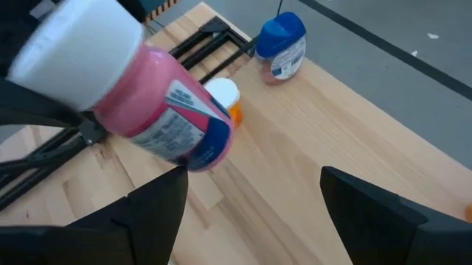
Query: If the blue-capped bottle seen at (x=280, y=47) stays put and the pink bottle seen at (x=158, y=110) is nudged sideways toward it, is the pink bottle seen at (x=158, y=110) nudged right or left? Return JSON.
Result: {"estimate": "right"}
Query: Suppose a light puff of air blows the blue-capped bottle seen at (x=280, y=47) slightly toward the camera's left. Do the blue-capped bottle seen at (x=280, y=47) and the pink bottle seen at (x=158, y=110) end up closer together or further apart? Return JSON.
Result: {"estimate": "closer together"}
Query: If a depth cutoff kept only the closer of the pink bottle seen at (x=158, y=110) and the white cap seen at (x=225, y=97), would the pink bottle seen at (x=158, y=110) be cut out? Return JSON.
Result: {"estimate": "no"}
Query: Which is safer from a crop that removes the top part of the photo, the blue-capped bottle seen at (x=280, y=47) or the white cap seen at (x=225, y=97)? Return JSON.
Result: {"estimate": "the white cap"}
